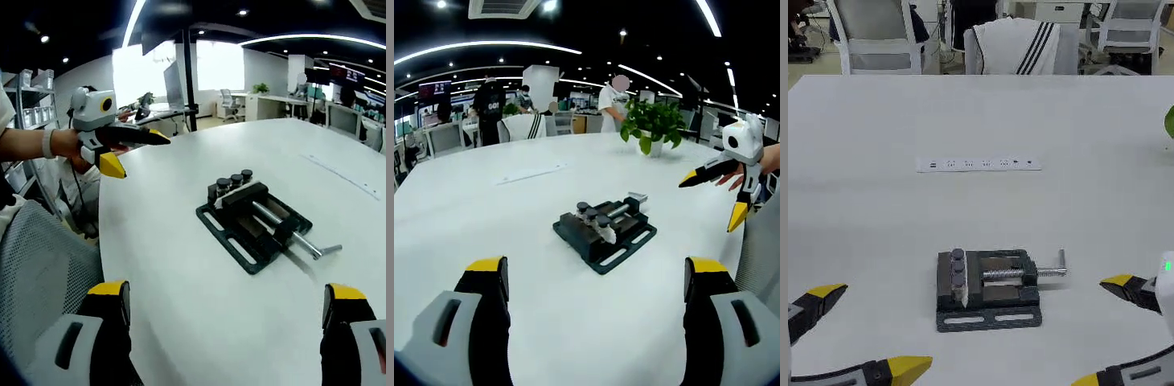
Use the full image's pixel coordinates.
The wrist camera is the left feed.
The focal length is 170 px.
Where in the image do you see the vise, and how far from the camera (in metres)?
(257, 221), 0.221 metres

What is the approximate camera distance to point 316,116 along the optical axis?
106.37 inches

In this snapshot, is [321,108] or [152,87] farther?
[152,87]

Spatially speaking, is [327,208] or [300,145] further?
[300,145]

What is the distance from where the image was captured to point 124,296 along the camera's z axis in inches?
3.35

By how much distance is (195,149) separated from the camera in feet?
1.813

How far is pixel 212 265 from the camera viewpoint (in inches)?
8.06

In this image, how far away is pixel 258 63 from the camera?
11.829 feet

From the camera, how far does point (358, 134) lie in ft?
3.460

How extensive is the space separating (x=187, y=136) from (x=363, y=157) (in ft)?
2.464

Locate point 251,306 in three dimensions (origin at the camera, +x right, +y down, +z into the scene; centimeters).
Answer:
(6.0, 12.6, 14.9)

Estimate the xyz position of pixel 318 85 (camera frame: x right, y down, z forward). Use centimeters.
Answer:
(250.1, -238.9, 232.5)

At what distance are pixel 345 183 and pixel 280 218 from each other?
0.938 feet

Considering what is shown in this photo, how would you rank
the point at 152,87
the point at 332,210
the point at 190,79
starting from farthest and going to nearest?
the point at 152,87, the point at 190,79, the point at 332,210

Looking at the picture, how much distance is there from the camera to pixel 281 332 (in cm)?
11.4

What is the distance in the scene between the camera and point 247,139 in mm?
582

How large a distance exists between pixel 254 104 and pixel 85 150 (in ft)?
12.026

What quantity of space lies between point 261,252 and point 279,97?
12.087 feet
